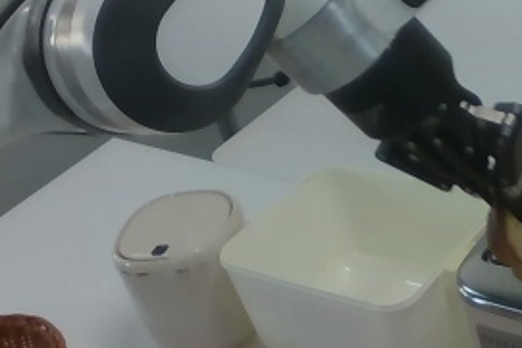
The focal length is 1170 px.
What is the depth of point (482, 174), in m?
0.770
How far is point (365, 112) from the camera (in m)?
0.713
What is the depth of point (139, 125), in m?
0.612
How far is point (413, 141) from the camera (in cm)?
75.9
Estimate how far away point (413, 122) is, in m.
0.715
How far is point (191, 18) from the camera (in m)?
0.589
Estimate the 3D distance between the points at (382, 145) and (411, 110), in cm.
9.5
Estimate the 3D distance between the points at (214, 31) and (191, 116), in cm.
4.6
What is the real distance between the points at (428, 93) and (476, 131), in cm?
4.6
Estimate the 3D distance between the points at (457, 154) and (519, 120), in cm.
5.0
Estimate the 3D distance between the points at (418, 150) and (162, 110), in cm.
21.2
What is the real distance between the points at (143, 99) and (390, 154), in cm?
24.1
